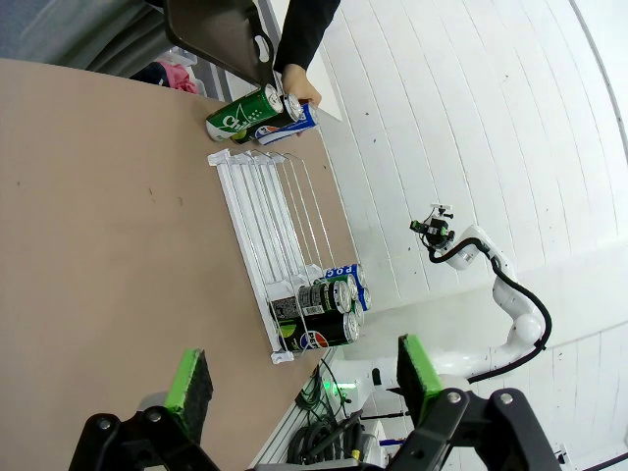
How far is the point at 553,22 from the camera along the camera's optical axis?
3.903ft

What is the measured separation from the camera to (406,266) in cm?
173.2

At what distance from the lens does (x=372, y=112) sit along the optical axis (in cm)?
161.9

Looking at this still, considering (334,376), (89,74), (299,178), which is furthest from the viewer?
(334,376)

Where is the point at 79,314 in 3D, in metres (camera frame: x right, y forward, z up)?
(-0.231, 0.294, -0.073)

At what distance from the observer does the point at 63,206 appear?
29.9 centimetres

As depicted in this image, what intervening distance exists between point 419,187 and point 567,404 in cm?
156.7

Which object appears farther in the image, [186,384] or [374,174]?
[374,174]

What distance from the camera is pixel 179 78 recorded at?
1.502 meters

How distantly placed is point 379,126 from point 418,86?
0.272 metres

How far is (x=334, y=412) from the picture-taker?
109.2 centimetres

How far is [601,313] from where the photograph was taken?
1.400 m

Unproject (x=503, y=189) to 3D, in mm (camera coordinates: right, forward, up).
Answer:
(889, 1486, 236)

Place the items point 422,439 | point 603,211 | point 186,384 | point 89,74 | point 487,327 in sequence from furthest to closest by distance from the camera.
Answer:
point 487,327 > point 603,211 > point 89,74 > point 186,384 > point 422,439

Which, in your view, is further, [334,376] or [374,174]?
[374,174]

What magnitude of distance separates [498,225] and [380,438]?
3.628 ft

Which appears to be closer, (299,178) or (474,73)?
(299,178)

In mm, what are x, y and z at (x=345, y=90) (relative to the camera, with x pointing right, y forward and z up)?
(160, 1638, 736)

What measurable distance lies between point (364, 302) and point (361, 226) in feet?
3.617

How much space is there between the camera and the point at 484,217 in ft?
5.080

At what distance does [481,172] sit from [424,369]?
1618mm

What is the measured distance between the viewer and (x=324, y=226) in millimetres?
1010

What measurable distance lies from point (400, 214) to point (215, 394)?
4.595 feet
